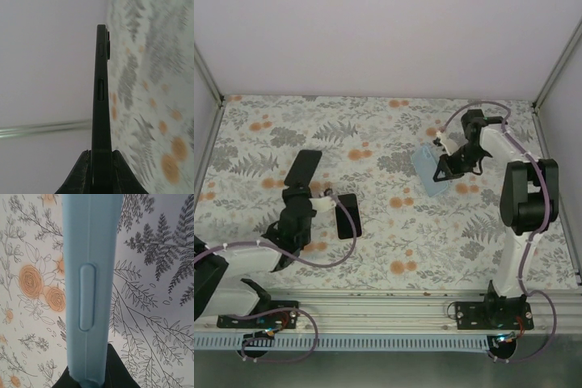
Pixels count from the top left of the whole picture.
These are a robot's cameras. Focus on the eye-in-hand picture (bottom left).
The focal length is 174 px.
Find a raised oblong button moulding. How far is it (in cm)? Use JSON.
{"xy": [87, 297], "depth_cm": 5.1}
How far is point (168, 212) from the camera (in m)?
0.121
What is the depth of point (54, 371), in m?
0.212
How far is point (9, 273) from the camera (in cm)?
21.6
